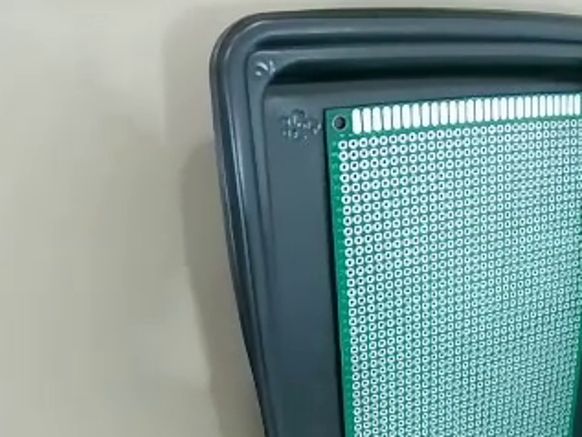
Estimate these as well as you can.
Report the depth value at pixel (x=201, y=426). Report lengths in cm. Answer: Approximately 14.7 cm
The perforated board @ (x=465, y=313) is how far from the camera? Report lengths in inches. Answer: Approximately 6.1 in
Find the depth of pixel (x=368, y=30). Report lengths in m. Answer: Approximately 0.115 m
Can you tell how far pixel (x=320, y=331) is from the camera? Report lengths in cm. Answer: Approximately 14.3 cm
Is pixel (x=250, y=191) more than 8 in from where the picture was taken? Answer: No
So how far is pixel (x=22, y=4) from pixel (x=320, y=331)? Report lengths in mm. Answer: Approximately 92 mm
